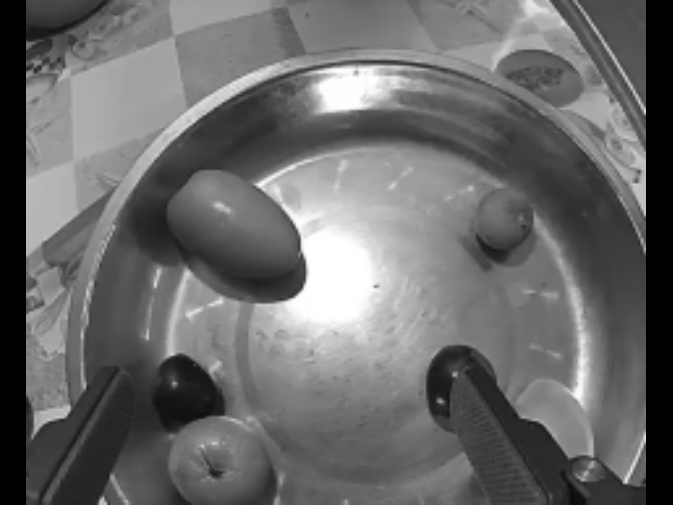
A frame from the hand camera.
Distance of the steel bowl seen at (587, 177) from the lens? 17.9 cm.
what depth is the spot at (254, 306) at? 19.6 cm.
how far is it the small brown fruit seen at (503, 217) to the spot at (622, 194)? 5.4 cm.
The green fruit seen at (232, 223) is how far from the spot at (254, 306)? 4.0 cm.
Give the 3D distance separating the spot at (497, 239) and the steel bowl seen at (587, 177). 4.9 cm.
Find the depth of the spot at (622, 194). 17.1 cm.
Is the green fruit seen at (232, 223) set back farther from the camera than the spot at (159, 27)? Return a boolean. False
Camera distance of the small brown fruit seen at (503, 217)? 18.2 cm.
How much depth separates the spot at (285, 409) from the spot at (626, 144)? 2.9 cm.
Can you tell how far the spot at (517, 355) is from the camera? 18.6 cm.
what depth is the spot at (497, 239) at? 18.5 cm.
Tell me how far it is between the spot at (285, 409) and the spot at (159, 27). 22.2 cm.
